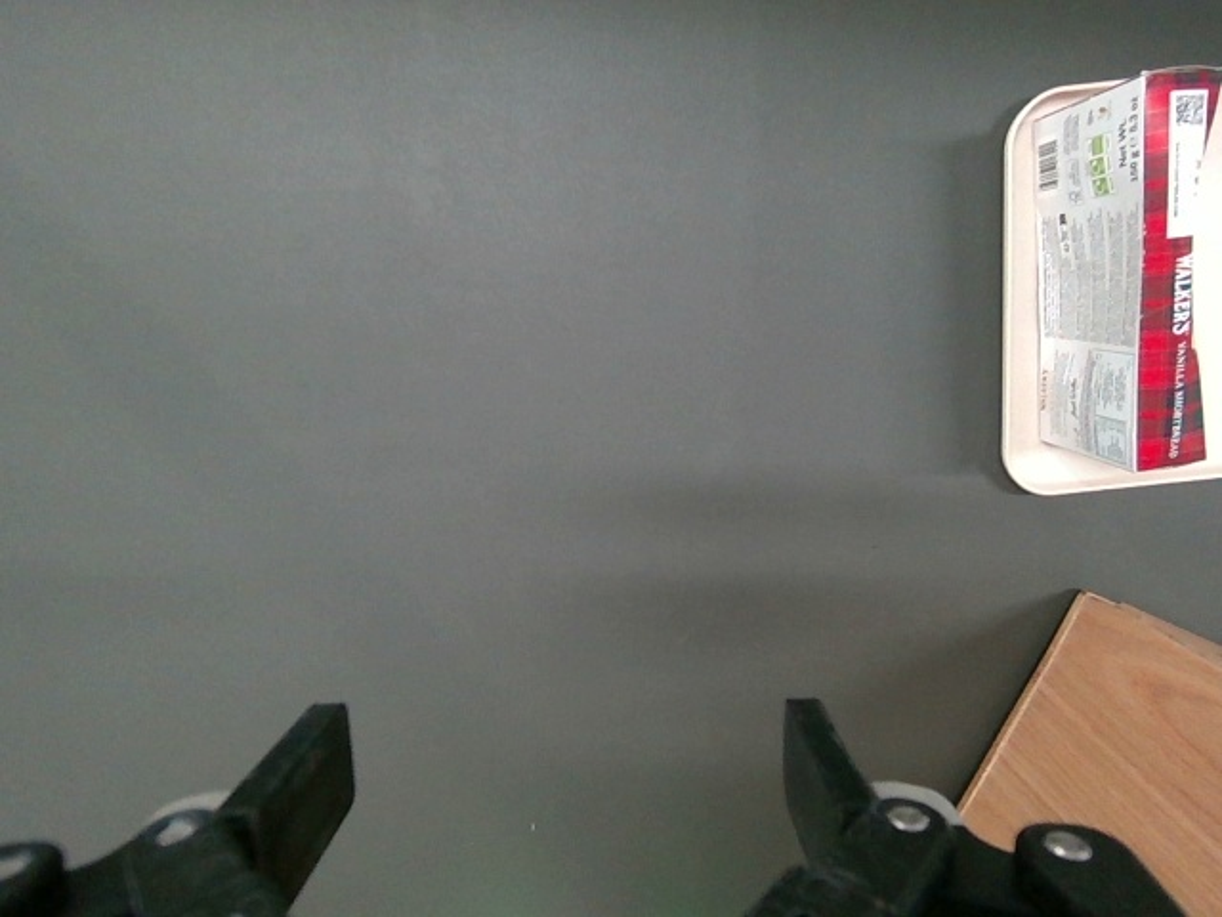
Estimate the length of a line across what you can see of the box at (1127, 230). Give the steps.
True size ≈ 20.6 cm
Edge pixels: (1127, 83), (1127, 469)
Apparent size = 469 − 83 = 386 px
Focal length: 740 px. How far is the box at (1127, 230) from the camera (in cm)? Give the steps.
Depth = focal length × true size ÷ apparent size = 740 × 20.6 ÷ 386 = 39.5 cm
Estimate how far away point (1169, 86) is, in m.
0.37
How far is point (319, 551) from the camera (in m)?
0.53
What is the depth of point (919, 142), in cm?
47.2
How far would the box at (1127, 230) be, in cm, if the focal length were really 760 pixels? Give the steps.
Depth = focal length × true size ÷ apparent size = 760 × 20.6 ÷ 386 = 40.6 cm
